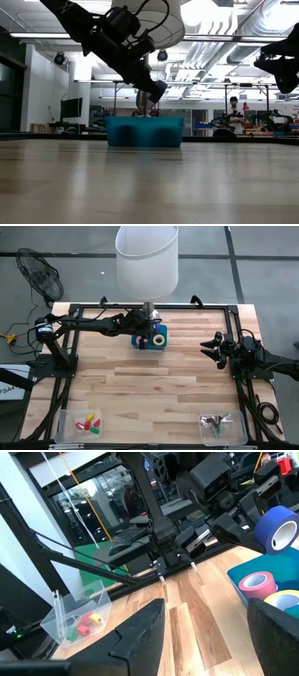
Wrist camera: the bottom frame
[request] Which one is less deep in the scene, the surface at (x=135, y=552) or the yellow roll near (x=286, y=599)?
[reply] yellow roll near (x=286, y=599)
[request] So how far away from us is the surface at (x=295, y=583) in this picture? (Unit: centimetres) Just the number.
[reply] 40.2
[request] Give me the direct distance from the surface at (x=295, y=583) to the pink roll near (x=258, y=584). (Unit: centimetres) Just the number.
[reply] 12.3
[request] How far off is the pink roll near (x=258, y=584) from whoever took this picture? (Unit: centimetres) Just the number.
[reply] 33.6
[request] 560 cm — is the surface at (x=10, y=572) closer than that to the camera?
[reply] Yes.
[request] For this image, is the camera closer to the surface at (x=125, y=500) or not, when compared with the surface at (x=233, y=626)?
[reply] No.
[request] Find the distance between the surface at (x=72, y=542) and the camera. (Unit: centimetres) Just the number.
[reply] 352.3
